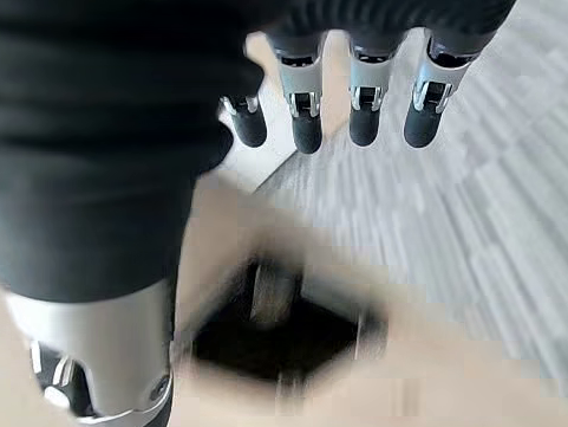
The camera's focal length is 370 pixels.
i need the depth for the spot at pixel (418, 370)
Measure in centimeters. Round it. Spell it out.
Answer: sixteen centimetres
How far does the camera sit from the spot at pixel (555, 220)? Measure in centimeters. Round it. Spell it out.
Answer: seventy-eight centimetres
What's the 3D distance the spot at pixel (418, 370) to the spot at pixel (178, 380)? Measure in centimeters. Round it. Spell it out.
Answer: ten centimetres
Figure out whether the spot at pixel (510, 191) or the spot at pixel (475, 412) is nearer the camera.
Answer: the spot at pixel (475, 412)
What distance is the spot at pixel (416, 18) from the camera at? Measure in centimeters. Round it. Spell it out.
Answer: nine centimetres
Out of the spot at pixel (118, 256) and the spot at pixel (178, 380), which is closer in?
Answer: the spot at pixel (118, 256)
